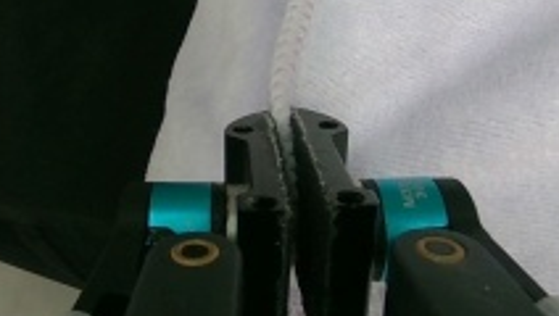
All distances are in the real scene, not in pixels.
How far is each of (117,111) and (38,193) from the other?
0.06 m

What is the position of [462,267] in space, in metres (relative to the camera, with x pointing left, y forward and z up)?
(-0.022, 0.072, -0.013)

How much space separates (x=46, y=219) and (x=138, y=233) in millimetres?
211

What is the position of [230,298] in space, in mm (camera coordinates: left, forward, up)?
(6, 64, -16)

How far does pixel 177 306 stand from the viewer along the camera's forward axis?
0.204 feet

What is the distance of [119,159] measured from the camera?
26.9 centimetres

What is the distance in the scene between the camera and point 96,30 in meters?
0.28

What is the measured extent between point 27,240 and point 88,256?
0.111 feet

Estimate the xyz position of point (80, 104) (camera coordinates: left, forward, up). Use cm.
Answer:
(9.5, 26.6, 2.6)

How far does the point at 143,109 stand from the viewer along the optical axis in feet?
0.90

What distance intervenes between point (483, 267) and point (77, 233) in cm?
24.0

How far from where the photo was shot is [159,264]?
6.9cm

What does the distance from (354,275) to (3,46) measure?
240 mm

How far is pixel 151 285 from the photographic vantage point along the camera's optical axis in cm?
6.6

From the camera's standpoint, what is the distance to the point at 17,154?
0.27 meters

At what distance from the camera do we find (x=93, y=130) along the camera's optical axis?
0.27 meters

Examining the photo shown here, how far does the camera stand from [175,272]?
68mm
